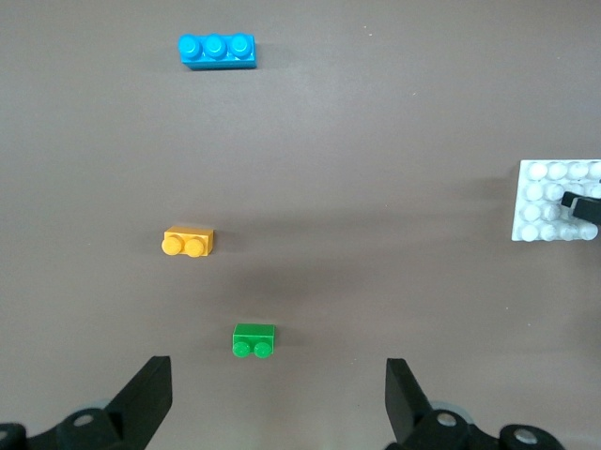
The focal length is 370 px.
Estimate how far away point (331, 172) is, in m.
0.542
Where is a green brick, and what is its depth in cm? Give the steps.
Position in the image: (254, 337)
Opposite edges: (233, 340), (273, 340)
Size in pixels = 273 − 233 = 40 px
Physical size ≈ 6.2 cm
Distance from the camera = focal length × physical size / size in pixels = 370 × 6.2 / 40 = 57.4 cm
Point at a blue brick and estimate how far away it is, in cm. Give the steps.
Position in the image: (213, 51)
Opposite edges: (180, 52), (255, 50)
Size in pixels = √((255 − 180)² + (52 − 50)²) = 75 px
Physical size ≈ 9.2 cm
Distance from the camera = focal length × physical size / size in pixels = 370 × 9.2 / 75 = 45.4 cm
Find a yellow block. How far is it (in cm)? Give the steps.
Position in the image: (192, 243)
Opposite edges: (164, 240), (212, 243)
Size in pixels = √((212 − 164)² + (243 − 240)²) = 48 px
Physical size ≈ 6.7 cm
Distance from the camera = focal length × physical size / size in pixels = 370 × 6.7 / 48 = 51.6 cm
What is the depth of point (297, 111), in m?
0.520
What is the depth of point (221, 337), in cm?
59.8
